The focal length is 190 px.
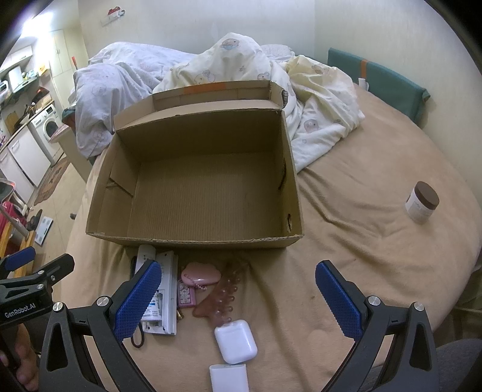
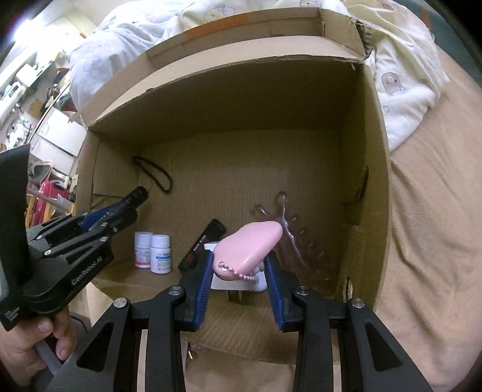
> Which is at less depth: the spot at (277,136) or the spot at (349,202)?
the spot at (349,202)
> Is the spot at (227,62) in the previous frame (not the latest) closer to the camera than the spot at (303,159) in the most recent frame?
nope
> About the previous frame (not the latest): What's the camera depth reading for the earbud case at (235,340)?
17.5 cm
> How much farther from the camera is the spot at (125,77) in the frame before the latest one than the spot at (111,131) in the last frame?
29.5 cm
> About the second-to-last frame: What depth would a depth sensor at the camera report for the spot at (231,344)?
17.2 cm
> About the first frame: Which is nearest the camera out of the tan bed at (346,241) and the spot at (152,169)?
the tan bed at (346,241)
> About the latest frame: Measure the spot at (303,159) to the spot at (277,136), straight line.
3.7 cm
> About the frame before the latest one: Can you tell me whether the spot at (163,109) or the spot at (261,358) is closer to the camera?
the spot at (261,358)
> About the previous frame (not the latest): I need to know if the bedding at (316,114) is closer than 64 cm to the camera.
yep
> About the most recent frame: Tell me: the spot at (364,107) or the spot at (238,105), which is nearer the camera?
the spot at (364,107)
